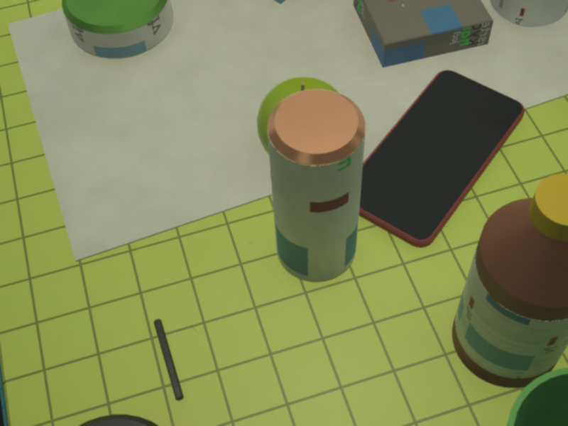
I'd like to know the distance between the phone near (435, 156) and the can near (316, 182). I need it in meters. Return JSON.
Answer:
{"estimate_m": 0.167}
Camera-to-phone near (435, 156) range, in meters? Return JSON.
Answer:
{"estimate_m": 0.574}
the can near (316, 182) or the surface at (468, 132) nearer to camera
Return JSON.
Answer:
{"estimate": "can near (316, 182)"}
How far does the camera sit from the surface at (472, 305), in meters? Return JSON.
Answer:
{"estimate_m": 0.449}
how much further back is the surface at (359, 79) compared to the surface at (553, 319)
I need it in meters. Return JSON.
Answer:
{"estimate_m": 0.217}
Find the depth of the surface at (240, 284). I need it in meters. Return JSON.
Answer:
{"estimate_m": 0.533}
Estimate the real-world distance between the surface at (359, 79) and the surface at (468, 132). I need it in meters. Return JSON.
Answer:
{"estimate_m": 0.097}
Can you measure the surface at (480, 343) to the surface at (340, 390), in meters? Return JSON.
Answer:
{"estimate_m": 0.089}
